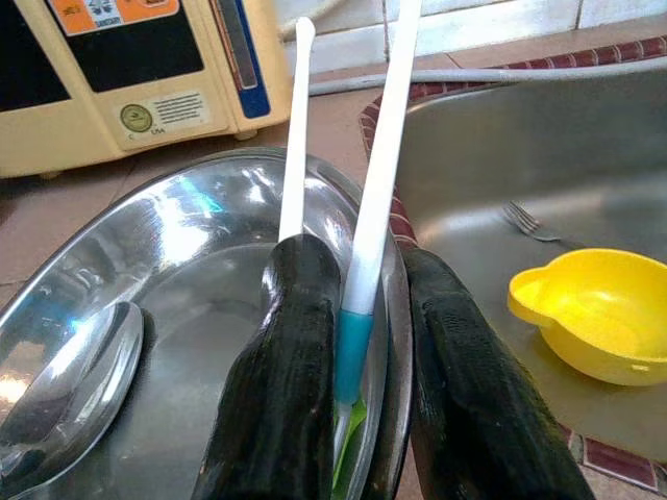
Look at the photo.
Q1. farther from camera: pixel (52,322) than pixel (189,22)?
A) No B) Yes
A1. A

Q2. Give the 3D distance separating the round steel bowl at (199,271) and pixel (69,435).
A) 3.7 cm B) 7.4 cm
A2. B

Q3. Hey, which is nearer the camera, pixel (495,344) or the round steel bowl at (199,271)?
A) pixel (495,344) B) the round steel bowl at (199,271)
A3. A

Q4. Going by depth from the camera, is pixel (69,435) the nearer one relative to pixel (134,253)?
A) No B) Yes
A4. B

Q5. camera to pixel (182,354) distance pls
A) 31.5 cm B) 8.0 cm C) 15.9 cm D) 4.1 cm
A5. C

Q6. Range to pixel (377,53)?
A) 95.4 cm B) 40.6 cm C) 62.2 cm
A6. B

